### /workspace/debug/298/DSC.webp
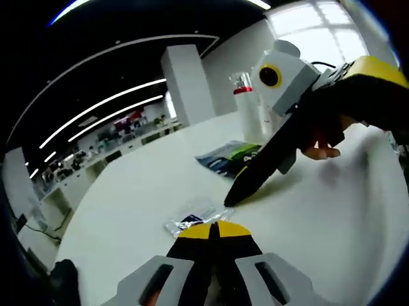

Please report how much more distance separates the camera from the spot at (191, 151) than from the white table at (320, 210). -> 29 centimeters
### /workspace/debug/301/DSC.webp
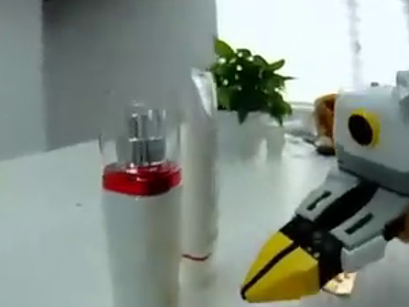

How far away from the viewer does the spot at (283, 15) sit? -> 215 centimeters
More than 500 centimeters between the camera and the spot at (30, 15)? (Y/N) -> N
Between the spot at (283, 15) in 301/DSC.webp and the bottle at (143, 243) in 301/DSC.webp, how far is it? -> 245 centimeters
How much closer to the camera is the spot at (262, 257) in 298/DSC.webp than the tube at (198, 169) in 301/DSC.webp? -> 17 centimeters
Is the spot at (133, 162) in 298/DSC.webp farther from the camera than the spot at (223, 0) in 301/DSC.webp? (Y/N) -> N
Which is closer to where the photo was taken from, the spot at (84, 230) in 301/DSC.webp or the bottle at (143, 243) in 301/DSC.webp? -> The bottle at (143, 243) in 301/DSC.webp
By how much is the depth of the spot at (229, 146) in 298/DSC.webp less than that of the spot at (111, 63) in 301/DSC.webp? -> 261 centimeters
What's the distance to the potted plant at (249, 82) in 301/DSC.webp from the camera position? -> 90 centimeters
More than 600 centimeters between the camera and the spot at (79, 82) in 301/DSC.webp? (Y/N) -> N
